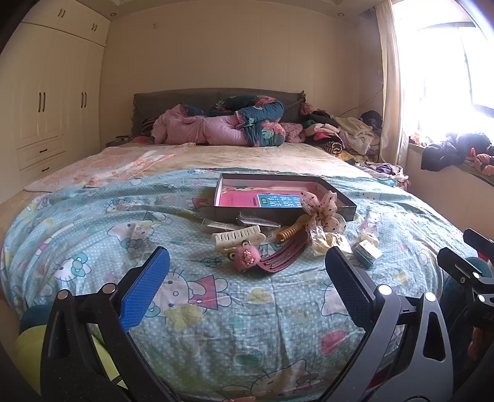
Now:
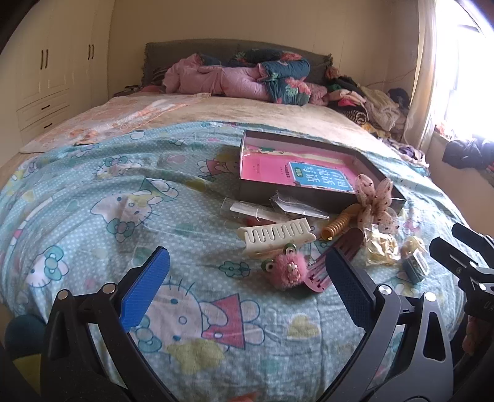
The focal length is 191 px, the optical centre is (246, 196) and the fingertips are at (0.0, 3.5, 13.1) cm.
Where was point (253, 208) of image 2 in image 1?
[223, 224]
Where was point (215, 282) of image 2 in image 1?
[197, 268]
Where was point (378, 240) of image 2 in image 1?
[324, 237]
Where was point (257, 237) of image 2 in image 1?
[223, 237]
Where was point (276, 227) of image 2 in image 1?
[237, 232]
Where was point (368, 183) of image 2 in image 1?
[311, 196]
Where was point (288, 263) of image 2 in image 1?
[243, 251]
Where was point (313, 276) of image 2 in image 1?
[266, 262]
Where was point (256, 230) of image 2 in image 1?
[223, 234]
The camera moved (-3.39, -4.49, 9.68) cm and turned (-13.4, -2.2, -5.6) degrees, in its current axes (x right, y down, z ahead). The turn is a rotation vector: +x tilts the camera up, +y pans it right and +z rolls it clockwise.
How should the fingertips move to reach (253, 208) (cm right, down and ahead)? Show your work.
Match in image 1: (223, 224)
Lens distortion: small
Without the rotation = (223, 224) rotated by (13.4, 2.2, 5.6) degrees = (230, 177)
Shift in y = 177 - 208 = -31 px
Pixels from centre = 177 - 196 = -19 px
Depth = (focal length * move down - pixels from centre * move ahead) / shift = (191 * (-4.49) - (-19) * 9.68) / (-31) = (-857.59 - (-183.92)) / (-31) = -673.67 / (-31) = 21.7 cm
Right of the camera = (x - centre x) * depth / focal length = (253 - 246) * 21.7 / 191 = 0.8 cm
Down from the camera = (y - centre y) * depth / focal length = (208 - 196) * 21.7 / 191 = 1.4 cm
Offset = (right, down, depth) - fingertips = (0.8, 1.4, 21.7) - (0.0, 3.5, 13.1) = (0.8, -2.1, 8.6) cm
Between the fingers? no
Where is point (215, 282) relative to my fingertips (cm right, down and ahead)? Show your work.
Match in image 1: (197, 268)
Lens distortion: small
Without the rotation = (197, 268) rotated by (13.4, 2.2, 5.6) degrees = (203, 216)
Shift in y = 216 - 282 = -66 px
Pixels from centre = 216 - 196 = 20 px
Depth = (focal length * move down - pixels from centre * move ahead) / shift = (191 * (-4.49) - 20 * 9.68) / (-66) = (-857.59 - 193.6) / (-66) = -1051.19 / (-66) = 15.9 cm
Right of the camera ≈ -2.8 cm
Down from the camera ≈ 7.7 cm
Offset = (right, down, depth) - fingertips = (-2.8, 7.7, 15.9) - (0.0, 3.5, 13.1) = (-2.8, 4.2, 2.8) cm
Between the fingers? no
